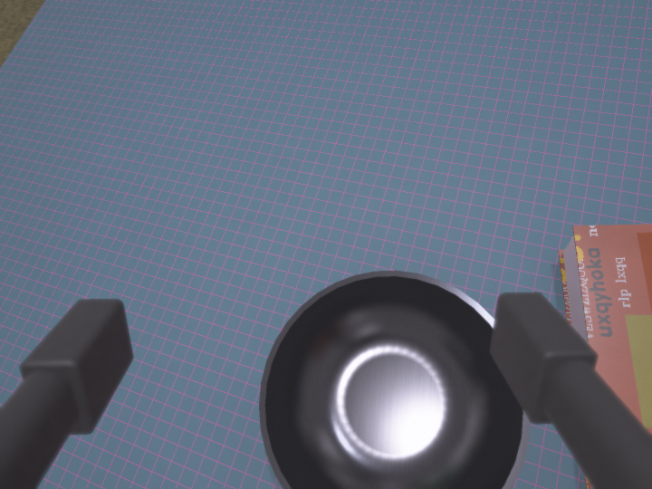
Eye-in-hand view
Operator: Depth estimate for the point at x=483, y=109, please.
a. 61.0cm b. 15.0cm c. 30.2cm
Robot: c
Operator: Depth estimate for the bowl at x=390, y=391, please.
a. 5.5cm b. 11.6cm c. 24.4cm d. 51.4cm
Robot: c
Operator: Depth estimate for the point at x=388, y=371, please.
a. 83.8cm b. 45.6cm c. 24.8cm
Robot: c
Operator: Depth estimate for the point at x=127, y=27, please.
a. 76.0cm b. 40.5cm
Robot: b
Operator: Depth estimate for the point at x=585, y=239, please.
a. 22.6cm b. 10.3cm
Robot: a
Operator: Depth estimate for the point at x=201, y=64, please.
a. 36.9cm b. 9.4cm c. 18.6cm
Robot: a
